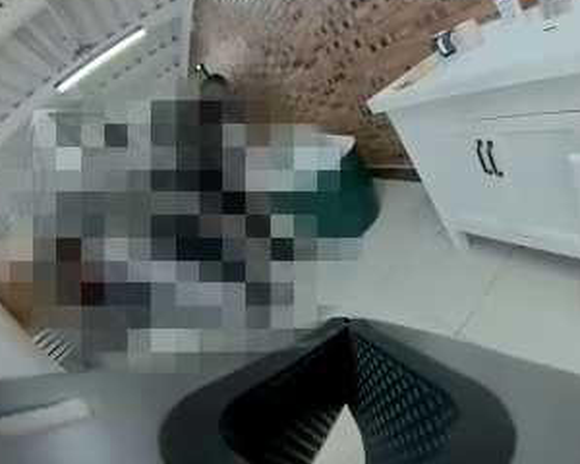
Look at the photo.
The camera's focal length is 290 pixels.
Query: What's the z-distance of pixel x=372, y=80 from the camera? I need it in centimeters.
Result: 178.5
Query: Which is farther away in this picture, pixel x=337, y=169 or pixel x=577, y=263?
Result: pixel x=337, y=169
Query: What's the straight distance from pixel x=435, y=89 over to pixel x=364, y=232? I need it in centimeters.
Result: 116.0
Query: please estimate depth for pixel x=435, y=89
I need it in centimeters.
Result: 70.7
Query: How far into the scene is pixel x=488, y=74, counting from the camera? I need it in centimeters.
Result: 53.0
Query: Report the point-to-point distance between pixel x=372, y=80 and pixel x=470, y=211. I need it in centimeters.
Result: 131.1
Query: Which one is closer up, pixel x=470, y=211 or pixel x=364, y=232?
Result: pixel x=470, y=211
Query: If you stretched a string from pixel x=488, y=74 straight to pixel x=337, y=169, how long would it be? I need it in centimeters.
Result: 123.4
